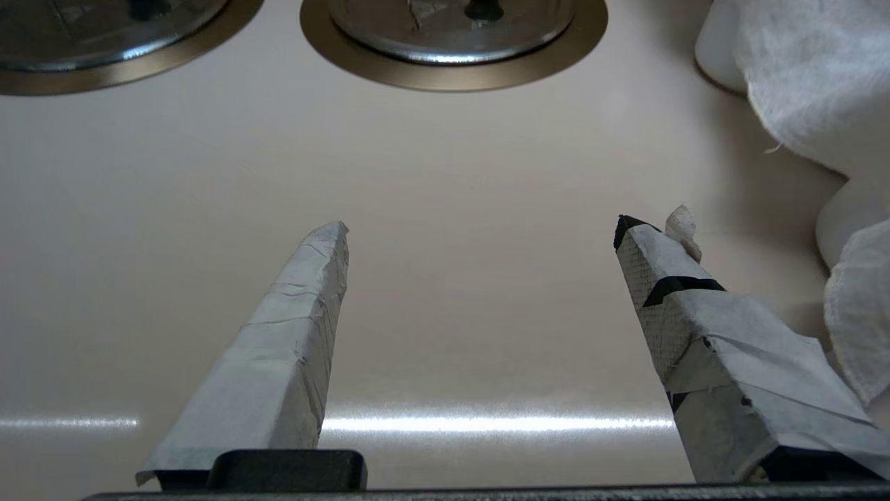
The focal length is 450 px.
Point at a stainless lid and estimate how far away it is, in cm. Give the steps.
Position in the image: (434, 32)
Opposite edges: (345, 32), (562, 32)
Apparent span = 562 - 345 = 217 px
Physical span ≈ 19.6 cm
Distance = focal length × physical span / apparent span = 450 × 19.6 / 217 = 40.6 cm
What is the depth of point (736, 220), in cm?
29.8
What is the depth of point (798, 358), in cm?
7.5
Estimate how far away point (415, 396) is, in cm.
23.8
